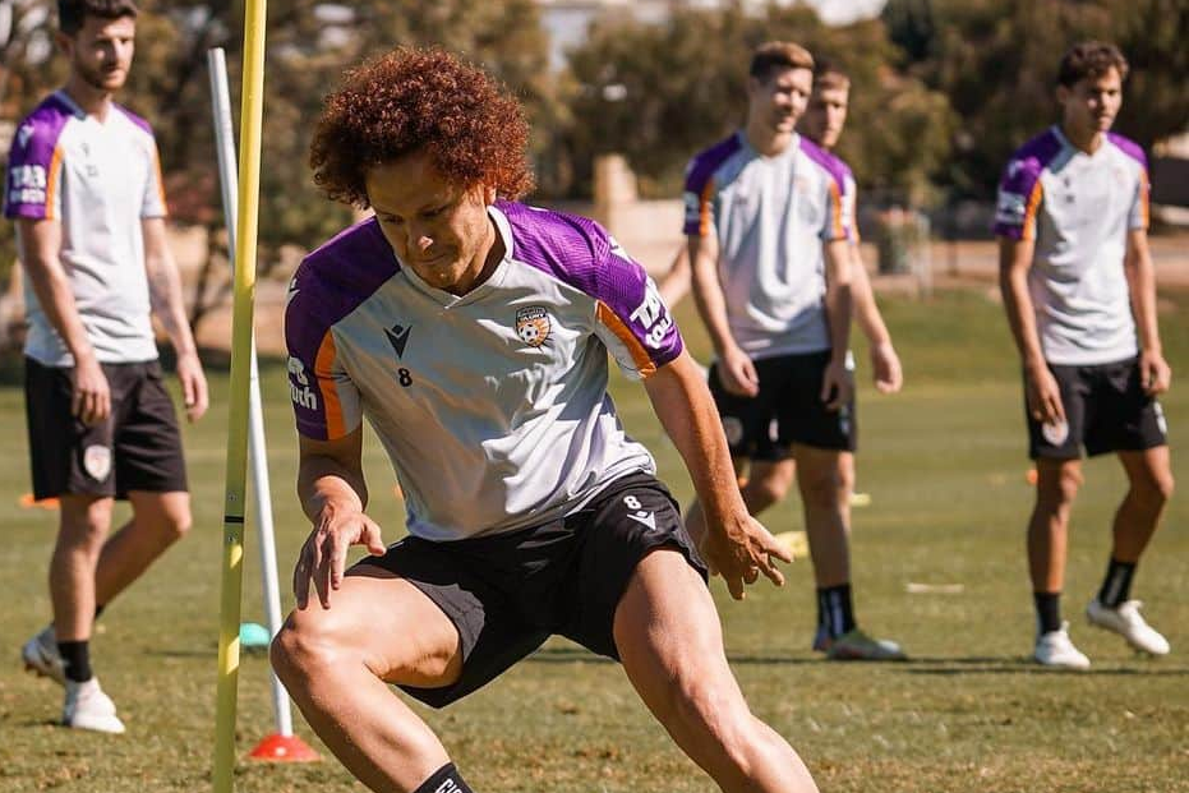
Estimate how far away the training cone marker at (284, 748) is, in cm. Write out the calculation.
Edges: (248, 757), (320, 757)
Real size across the line of sight ≈ 25.9 cm
Size in the image = 320 - 248 = 72 px
Focal length ≈ 2280 px
Distance = focal length * real size / size in the image = 2280 * 25.9 / 72 = 820.2 cm
